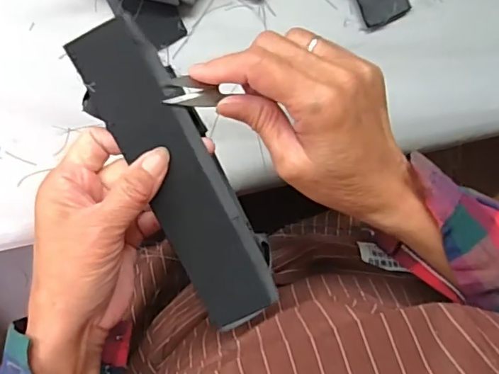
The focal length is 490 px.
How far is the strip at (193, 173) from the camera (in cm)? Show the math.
Edges: (97, 25), (257, 313)
True size ≈ 19.1 cm
Apparent size = √((257 - 97)² + (313 - 25)²) = 329 px
Depth = focal length × true size / apparent size = 490 × 19.1 / 329 = 28.4 cm
